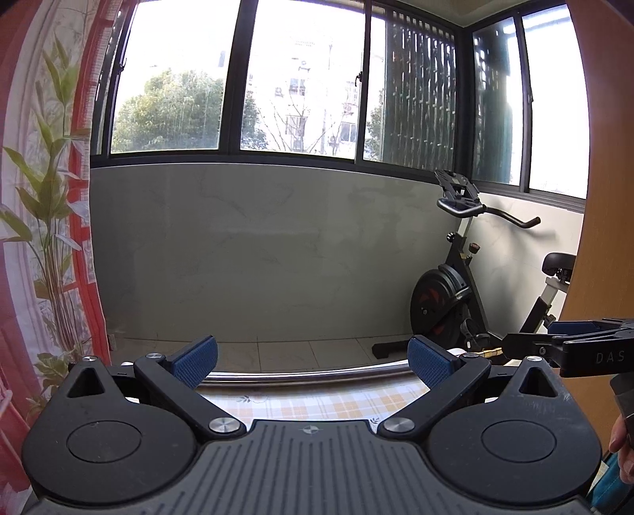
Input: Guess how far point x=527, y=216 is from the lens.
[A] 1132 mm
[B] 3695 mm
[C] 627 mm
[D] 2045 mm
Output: [A] 1132 mm
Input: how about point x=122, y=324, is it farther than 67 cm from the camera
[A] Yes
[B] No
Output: [A] Yes
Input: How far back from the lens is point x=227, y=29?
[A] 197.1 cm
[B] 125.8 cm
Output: [B] 125.8 cm
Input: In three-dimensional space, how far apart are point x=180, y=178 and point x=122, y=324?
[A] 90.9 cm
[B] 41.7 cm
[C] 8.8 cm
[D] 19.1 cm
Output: [A] 90.9 cm
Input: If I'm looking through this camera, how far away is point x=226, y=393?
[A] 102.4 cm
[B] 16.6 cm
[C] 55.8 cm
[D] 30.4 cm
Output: [C] 55.8 cm
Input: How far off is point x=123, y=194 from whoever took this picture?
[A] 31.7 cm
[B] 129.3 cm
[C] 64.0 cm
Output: [B] 129.3 cm
